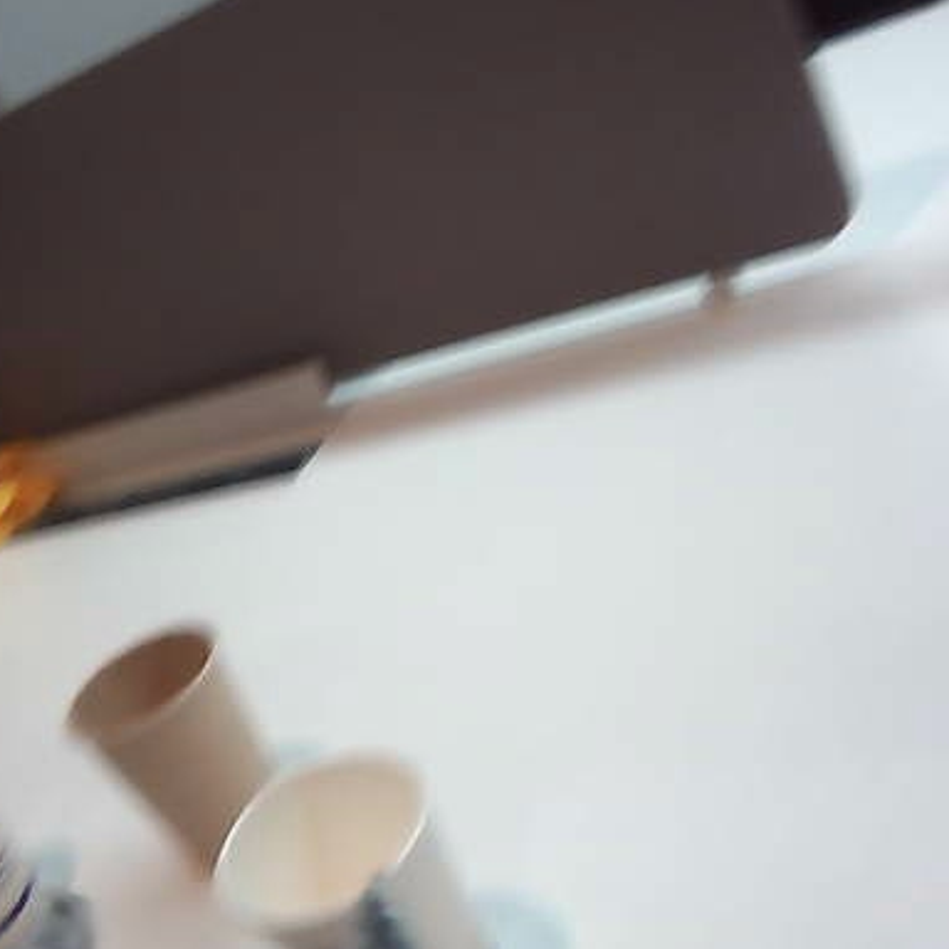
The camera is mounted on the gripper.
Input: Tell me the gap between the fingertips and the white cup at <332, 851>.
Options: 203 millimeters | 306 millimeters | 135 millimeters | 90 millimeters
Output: 306 millimeters
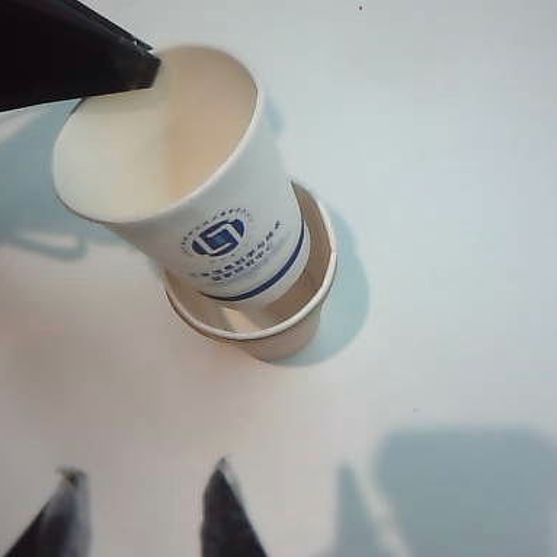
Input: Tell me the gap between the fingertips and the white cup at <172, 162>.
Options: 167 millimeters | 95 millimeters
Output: 167 millimeters
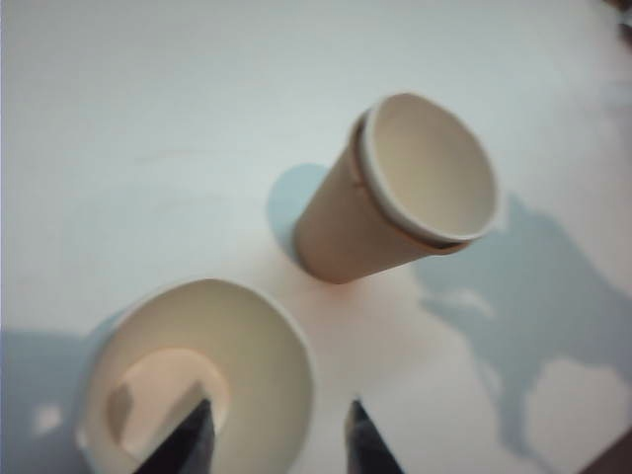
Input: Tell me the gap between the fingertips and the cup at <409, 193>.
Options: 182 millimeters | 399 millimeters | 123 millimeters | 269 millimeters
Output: 182 millimeters
